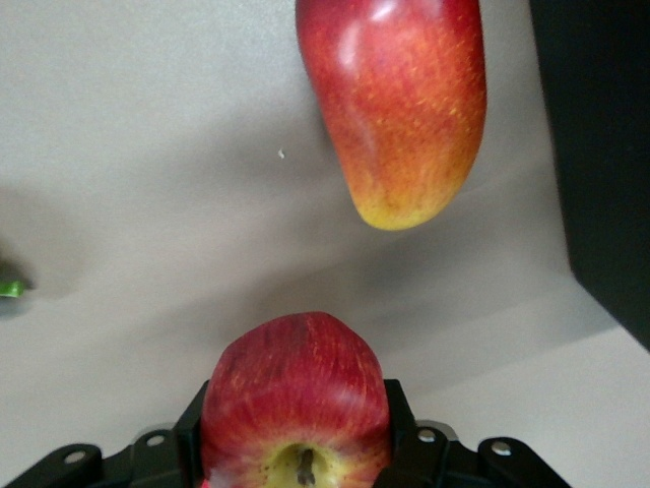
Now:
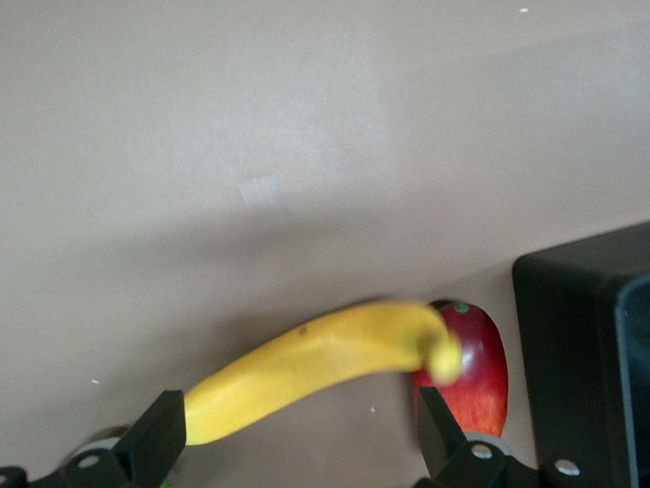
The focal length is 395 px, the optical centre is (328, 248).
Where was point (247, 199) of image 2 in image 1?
out of view
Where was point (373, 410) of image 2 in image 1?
[281, 154]
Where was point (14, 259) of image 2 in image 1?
out of view
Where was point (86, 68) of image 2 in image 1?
out of view
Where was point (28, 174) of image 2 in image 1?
out of view
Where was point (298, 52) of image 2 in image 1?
out of view
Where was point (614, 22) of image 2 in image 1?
out of view
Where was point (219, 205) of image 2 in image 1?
out of view
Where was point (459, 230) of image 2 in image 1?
out of view
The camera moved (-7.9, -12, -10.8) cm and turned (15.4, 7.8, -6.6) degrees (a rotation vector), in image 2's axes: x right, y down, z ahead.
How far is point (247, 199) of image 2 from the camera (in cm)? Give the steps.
In image 1: out of view, so can't triangulate
Depth ≈ 25.6 cm
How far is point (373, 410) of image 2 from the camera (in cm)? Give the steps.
In image 1: (281, 154)
Lens distortion: small
Without the rotation = (281, 154) rotated by (-15.4, -7.8, 6.6) degrees = (232, 253)
Parallax in y = 253 - 410 = -157 px
Pixels from centre = 253 - 248 = 5 px
Depth = (focal length × move down - pixels from centre × move ahead) / parallax = (395 × (-12) - 5 × (-10.8)) / (-157) = (-4740 - (-54)) / (-157) = -4686 / (-157) = 29.8 cm
